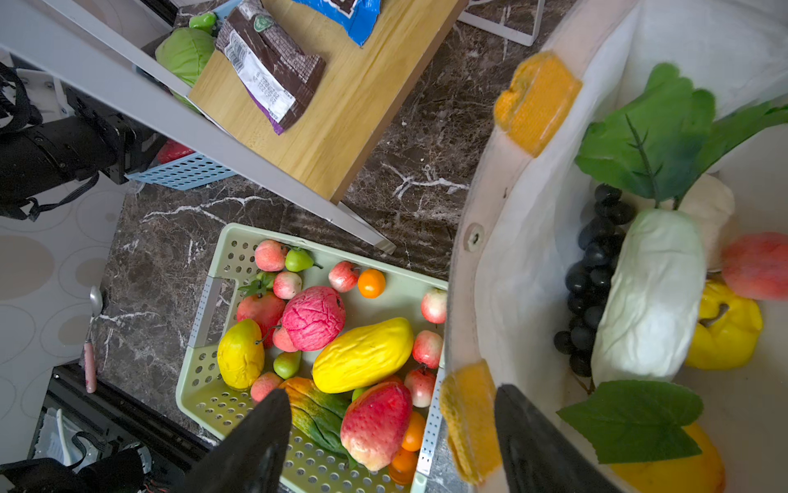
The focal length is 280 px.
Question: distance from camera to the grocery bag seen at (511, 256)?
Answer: Estimated at 6.8 inches.

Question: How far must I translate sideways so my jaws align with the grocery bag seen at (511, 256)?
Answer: Roughly 3.0 inches to the right.

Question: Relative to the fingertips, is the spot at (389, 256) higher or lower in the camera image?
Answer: In the camera image, the spot at (389, 256) appears higher than the fingertips.

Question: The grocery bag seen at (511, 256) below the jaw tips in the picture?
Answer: No.

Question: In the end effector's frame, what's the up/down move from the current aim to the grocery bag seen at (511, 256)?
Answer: Target offset 0.1 inches up.

